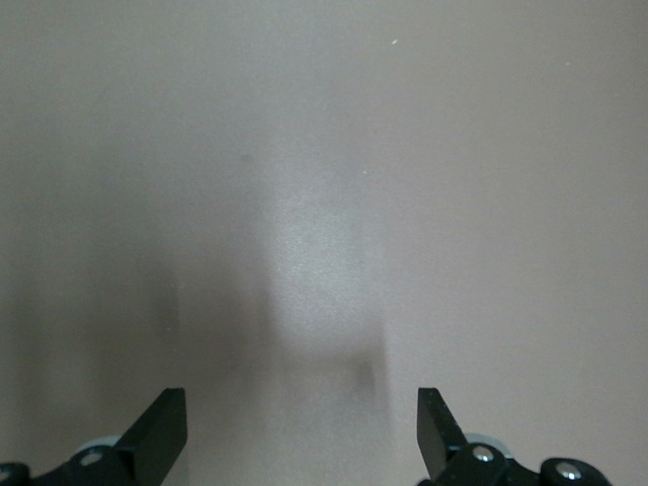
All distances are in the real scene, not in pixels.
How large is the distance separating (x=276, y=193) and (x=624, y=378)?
0.199 m

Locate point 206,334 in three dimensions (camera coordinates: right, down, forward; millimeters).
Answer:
(-51, 36, 163)

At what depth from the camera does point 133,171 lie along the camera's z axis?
161 mm

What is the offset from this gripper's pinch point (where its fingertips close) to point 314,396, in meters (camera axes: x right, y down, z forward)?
(0.005, 0.003, 0.007)

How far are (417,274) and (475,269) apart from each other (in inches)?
1.17

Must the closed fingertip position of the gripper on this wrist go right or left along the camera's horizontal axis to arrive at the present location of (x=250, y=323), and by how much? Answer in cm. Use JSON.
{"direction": "left", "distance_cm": 2.2}

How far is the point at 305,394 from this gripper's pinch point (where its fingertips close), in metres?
0.006

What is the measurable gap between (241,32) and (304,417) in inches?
6.71

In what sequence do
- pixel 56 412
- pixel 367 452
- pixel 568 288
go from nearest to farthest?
pixel 56 412 → pixel 367 452 → pixel 568 288

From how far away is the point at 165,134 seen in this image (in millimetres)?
164

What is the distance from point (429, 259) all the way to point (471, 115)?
7.4 centimetres

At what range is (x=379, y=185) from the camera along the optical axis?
0.180 m

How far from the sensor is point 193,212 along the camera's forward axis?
0.165m

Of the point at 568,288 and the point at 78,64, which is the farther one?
the point at 568,288

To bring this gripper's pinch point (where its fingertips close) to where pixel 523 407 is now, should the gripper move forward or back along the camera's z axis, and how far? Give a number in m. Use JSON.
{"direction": "forward", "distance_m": 0.025}

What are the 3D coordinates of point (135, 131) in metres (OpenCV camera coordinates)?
(-0.080, -0.048, 0.162)

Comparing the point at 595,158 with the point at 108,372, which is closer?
the point at 108,372

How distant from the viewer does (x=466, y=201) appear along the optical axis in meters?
0.188

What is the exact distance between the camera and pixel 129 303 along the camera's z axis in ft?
0.519

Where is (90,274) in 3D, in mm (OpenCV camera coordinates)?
(-95, 11, 156)

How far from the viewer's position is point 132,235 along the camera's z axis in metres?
0.160

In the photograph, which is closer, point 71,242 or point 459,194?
point 71,242

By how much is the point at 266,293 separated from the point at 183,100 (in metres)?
0.089

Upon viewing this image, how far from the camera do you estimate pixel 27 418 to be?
15.0cm

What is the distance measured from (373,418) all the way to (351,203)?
0.319ft

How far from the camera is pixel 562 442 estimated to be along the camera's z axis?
0.631ft

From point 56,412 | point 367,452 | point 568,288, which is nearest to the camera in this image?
point 56,412
